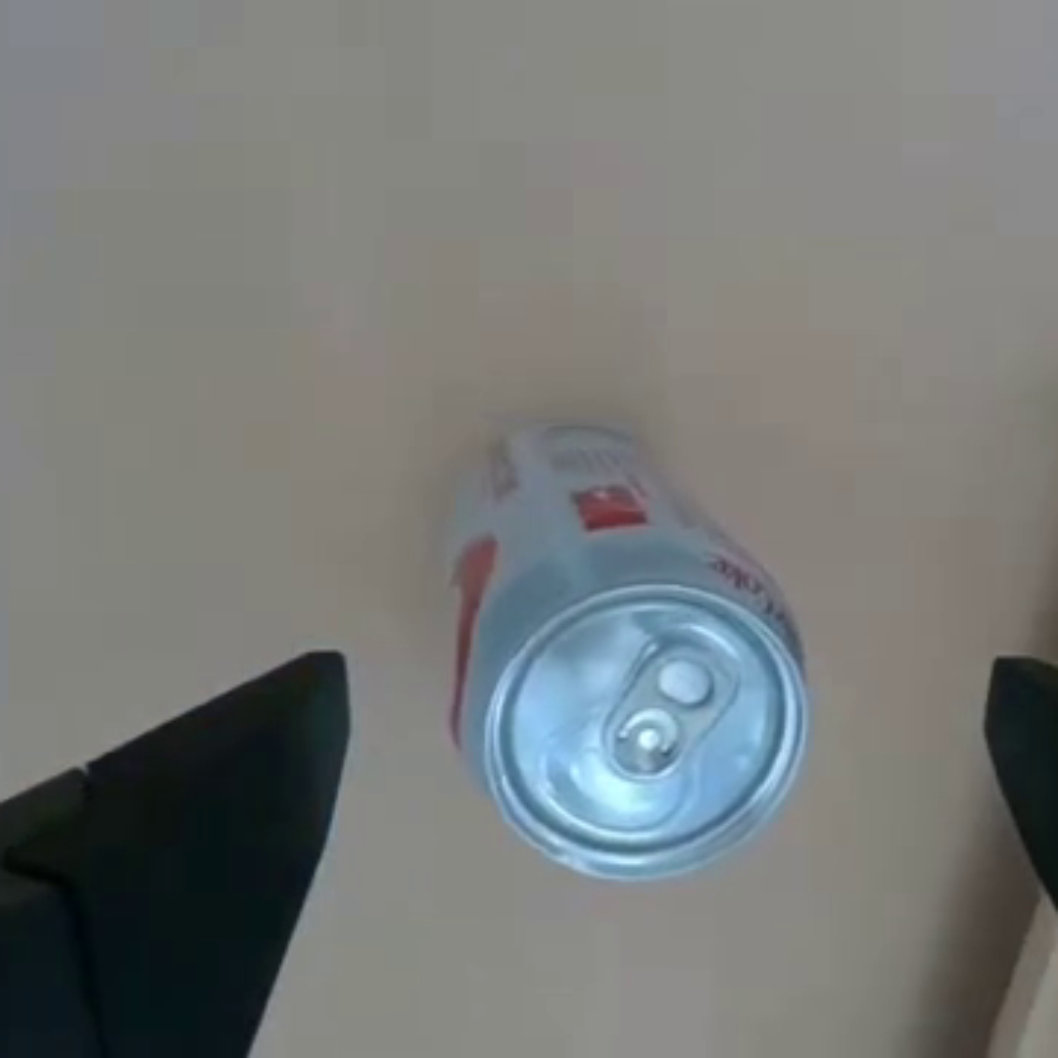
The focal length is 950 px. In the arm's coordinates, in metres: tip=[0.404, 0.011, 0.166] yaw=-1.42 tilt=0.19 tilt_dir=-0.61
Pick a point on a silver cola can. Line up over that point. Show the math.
Silver cola can: pixel (627, 715)
Where the gripper would land: (615, 589)
Offset right in the picture ≈ 0.002 m
Offset up in the picture ≈ -0.022 m
Picture right, in the arm's axes = (cos(yaw), sin(yaw)) = (cos(-1.42), sin(-1.42)) = (0.150, -0.989)
Picture up, in the arm's axes = (-sin(yaw), cos(yaw)) = (0.989, 0.150)
Move = offset right * picture right + offset up * picture up = 0.002 * (0.150, -0.989) + (-0.022) * (0.989, 0.150) = (-0.021, -0.005) m
Goal = tip + move = (0.404, 0.011) + (-0.021, -0.005) = (0.383, 0.006) m
Distance to move = sqrt((-0.021)^2 + (-0.005)^2) = 0.022 m
Lined up before moving (within 0.02 m)? 0.022 >= 0.02, so no
